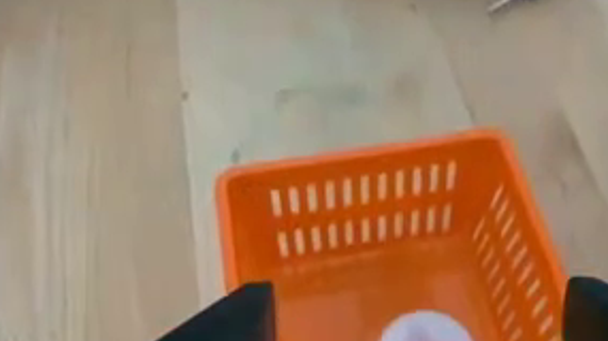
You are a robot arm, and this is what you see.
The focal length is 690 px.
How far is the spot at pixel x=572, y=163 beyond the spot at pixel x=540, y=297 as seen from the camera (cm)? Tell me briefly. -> Estimated 8.2 centimetres.
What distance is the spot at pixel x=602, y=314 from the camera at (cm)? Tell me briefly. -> 8.9 centimetres or so.
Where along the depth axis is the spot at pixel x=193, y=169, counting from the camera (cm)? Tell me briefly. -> Depth: 33.0 centimetres.
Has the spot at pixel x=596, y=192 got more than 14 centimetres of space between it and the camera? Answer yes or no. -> yes
